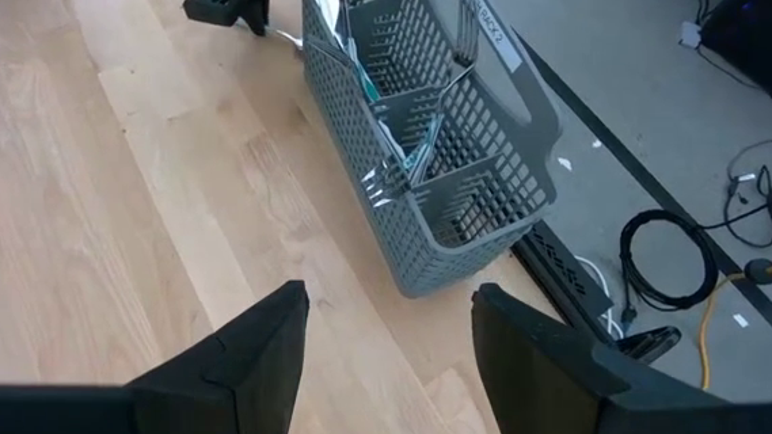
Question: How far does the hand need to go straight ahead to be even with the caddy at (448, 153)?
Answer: approximately 297 millimetres

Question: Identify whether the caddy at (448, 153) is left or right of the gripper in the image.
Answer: right

